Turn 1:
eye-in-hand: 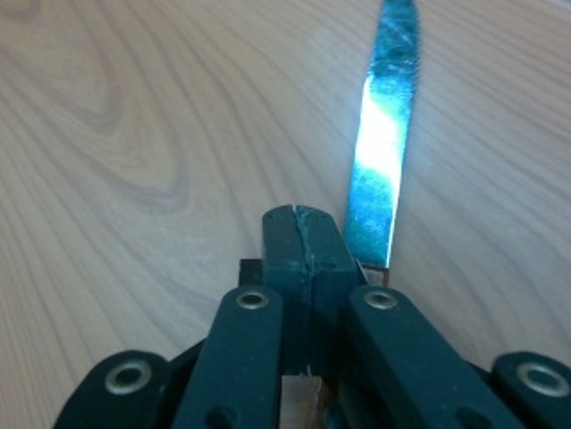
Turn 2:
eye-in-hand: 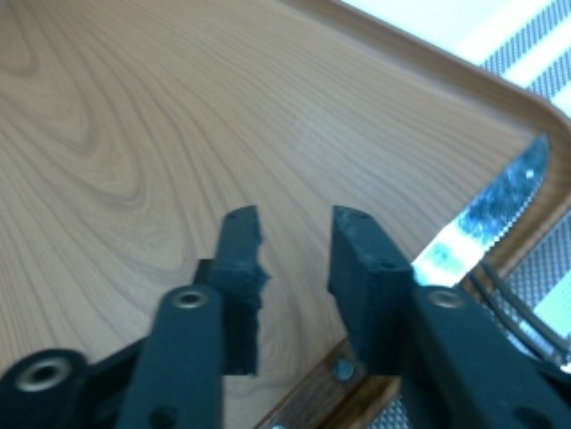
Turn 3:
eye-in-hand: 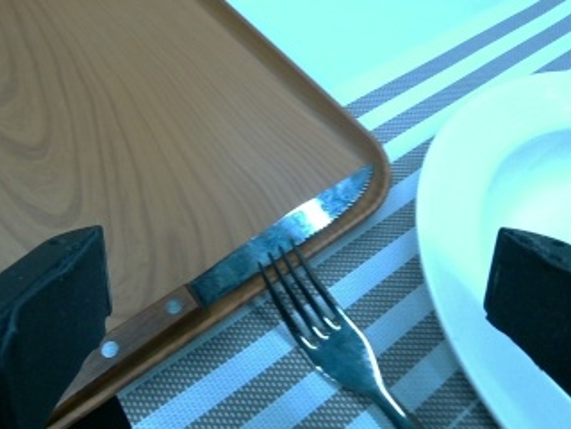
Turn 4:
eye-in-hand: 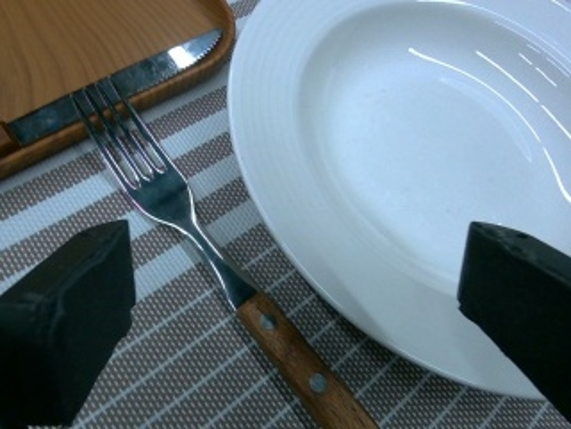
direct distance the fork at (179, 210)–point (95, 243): 3.1 inches
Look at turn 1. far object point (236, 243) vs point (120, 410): point (236, 243)
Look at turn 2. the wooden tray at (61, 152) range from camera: 7.7 inches
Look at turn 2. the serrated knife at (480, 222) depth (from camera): 5.5 inches
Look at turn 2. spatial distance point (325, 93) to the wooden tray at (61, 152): 5.5 inches
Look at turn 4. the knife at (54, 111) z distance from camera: 6.1 inches
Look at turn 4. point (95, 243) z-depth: 3.0 inches
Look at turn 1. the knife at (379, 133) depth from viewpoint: 4.8 inches
